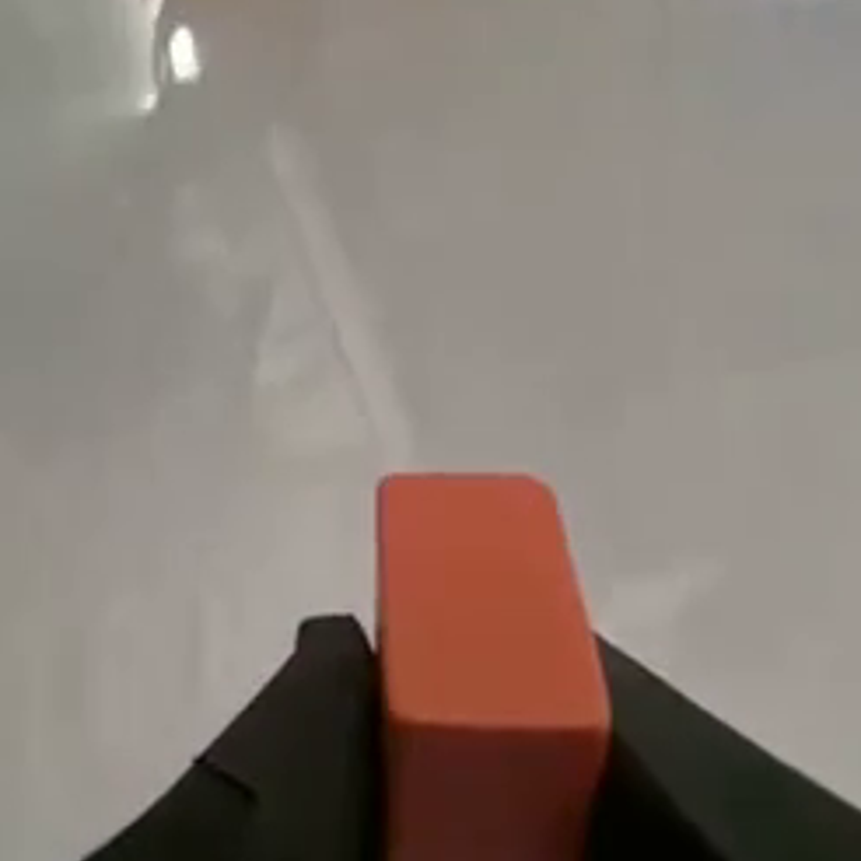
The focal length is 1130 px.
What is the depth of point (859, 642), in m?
0.25
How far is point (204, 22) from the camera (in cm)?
33.0
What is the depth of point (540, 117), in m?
0.32
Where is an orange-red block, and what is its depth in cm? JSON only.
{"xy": [498, 722], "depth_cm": 7.6}
